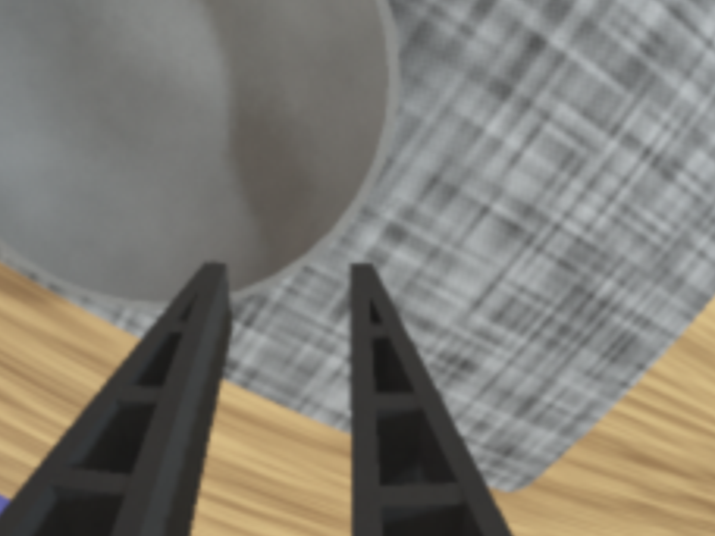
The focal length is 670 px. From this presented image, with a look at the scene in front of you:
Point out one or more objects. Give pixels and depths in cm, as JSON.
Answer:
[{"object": "bowl", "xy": [152, 61], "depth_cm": 19.2}]

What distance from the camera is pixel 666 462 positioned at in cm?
31.4

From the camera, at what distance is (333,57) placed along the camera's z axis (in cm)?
18.5

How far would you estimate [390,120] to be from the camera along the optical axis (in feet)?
0.569

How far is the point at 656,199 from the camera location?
0.760 feet

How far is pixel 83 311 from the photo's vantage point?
0.246m
